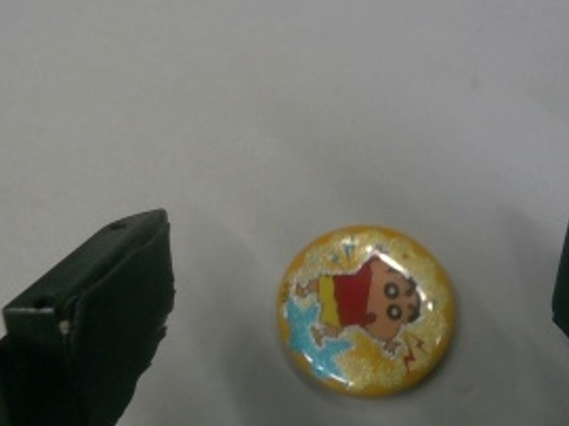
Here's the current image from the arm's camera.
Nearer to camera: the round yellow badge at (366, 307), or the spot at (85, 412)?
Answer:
The spot at (85, 412) sits closer.
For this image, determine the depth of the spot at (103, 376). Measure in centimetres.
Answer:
Depth: 6.8 centimetres.
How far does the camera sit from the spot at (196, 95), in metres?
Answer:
0.163 metres from the camera.
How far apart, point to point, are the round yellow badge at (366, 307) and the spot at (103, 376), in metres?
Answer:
I get 0.064 metres.
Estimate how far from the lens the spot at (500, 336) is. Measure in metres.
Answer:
I'd say 0.110 metres.
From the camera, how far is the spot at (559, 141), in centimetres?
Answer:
Around 13.5 centimetres.
